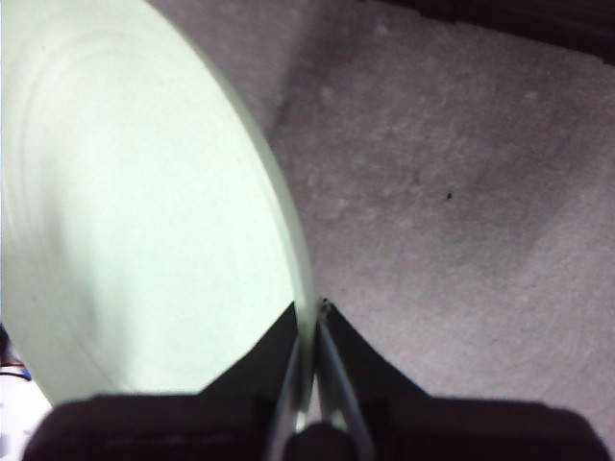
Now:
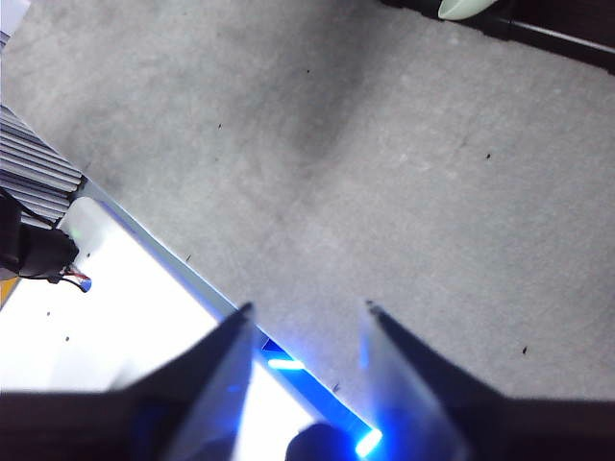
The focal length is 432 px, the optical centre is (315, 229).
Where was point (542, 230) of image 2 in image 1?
[529, 294]
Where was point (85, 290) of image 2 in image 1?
[27, 378]
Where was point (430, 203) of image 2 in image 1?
[385, 262]
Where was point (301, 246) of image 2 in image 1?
hidden
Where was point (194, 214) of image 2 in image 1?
hidden
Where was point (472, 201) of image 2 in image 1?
[435, 258]
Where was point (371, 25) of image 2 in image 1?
[270, 15]
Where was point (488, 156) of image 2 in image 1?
[449, 196]
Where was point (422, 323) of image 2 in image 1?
hidden
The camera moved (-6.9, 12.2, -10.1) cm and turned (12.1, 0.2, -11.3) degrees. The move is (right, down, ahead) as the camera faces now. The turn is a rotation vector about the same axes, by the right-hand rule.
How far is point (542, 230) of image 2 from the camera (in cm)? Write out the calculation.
In image 1: (529, 294)
Lens distortion: small
With the camera's turn undone = (529, 294) rotated by (-12.1, -0.2, 11.3) degrees = (514, 436)
Disparity in y = 436 - 230 = 206 px
Pixels from centre = 436 - 229 = 207 px
Depth = (focal length × move down - pixels from centre × move ahead) / disparity = (432 × 12.2 - 207 × (-10.1)) / 206 = (5270.4 - (-2090.7)) / 206 = 7361.1 / 206 = 35.7 cm
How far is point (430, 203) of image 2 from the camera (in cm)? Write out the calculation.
In image 1: (385, 262)
Lens distortion: small
With the camera's turn undone = (385, 262) rotated by (-12.1, -0.2, 11.3) degrees = (369, 370)
Disparity in y = 370 - 203 = 167 px
Pixels from centre = 370 - 229 = 141 px
Depth = (focal length × move down - pixels from centre × move ahead) / disparity = (432 × 12.2 - 141 × (-10.1)) / 167 = (5270.4 - (-1424.1)) / 167 = 6694.5 / 167 = 40.1 cm
